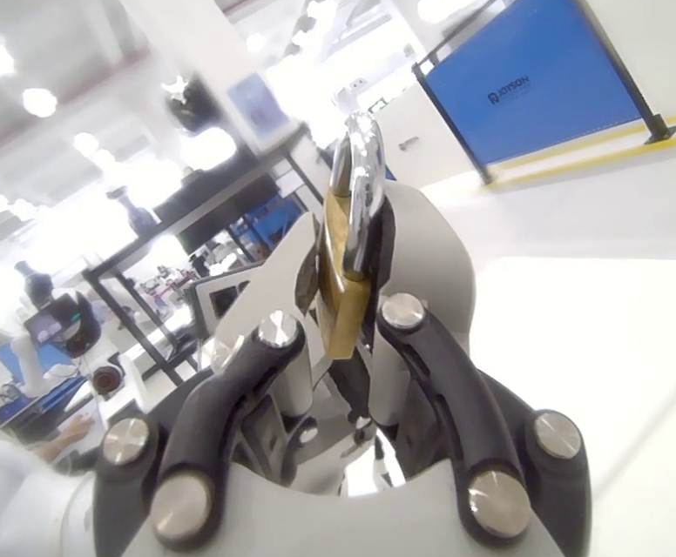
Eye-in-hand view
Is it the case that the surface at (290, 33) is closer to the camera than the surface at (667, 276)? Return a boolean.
false
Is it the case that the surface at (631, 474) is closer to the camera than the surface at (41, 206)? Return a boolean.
true
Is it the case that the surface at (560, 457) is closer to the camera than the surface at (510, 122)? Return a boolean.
true
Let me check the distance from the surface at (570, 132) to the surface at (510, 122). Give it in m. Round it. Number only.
0.4
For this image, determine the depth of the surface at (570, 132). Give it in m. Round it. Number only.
2.4
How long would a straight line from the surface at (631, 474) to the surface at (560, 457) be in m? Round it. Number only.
0.3
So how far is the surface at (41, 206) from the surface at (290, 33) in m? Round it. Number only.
4.1
